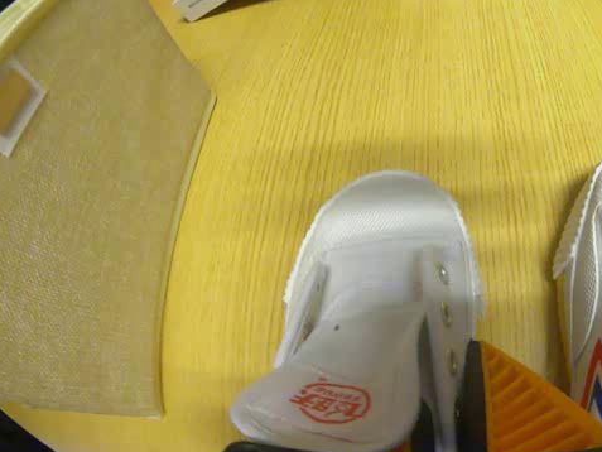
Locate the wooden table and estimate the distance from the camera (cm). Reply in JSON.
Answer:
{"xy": [456, 81], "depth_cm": 25.1}

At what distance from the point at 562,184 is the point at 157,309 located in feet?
0.85

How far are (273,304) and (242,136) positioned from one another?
143 millimetres

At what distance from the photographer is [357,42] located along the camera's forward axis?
305 mm

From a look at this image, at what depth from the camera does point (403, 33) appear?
292mm

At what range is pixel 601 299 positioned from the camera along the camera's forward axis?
11.9 cm

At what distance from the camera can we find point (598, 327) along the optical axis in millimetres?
116

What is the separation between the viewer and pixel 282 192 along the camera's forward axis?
26.2 centimetres

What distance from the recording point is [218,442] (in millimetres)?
212

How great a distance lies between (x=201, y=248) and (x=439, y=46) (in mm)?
238

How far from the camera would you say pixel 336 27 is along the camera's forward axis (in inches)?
12.77

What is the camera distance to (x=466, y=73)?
9.85 inches

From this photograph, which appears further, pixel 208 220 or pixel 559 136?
pixel 208 220

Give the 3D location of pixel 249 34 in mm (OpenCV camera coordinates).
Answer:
(-65, -205, 365)

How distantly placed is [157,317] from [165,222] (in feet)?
0.23

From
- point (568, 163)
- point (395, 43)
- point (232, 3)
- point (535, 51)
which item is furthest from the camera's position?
point (232, 3)

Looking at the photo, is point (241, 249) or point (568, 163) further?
point (241, 249)

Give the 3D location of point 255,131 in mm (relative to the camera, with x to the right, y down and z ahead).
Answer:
(-36, -76, 297)
